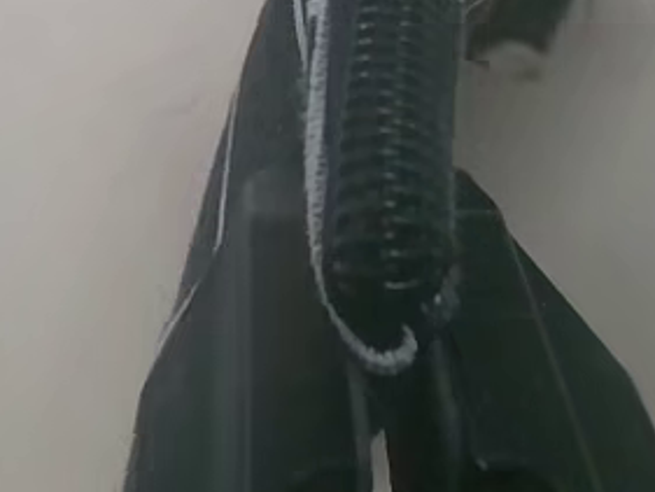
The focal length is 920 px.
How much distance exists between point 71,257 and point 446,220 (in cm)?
14.8

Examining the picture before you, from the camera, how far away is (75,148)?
0.22 metres

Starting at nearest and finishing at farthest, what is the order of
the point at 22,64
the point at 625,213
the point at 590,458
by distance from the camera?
1. the point at 590,458
2. the point at 625,213
3. the point at 22,64

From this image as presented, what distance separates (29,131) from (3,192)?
20mm

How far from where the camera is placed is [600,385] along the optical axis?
0.218ft

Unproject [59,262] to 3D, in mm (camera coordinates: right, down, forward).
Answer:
(-58, 3, 197)

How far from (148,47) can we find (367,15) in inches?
7.11

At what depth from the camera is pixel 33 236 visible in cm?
20.4

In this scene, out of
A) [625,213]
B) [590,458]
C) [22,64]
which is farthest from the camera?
[22,64]

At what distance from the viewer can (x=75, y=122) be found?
223 millimetres

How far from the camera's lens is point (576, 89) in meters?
0.19

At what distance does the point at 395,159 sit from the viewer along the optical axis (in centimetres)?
6.3

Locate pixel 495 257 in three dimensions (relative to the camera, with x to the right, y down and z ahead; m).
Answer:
(0.013, 0.001, 0.074)

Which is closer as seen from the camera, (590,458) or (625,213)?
(590,458)

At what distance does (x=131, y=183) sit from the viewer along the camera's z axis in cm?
20.7

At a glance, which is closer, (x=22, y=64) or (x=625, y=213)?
(x=625, y=213)

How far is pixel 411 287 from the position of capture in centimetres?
6.2

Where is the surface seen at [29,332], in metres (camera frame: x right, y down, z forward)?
(-0.061, 0.017, 0.188)

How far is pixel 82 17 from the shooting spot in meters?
0.25

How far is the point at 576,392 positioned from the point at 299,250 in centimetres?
2.2

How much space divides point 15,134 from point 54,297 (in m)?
0.06
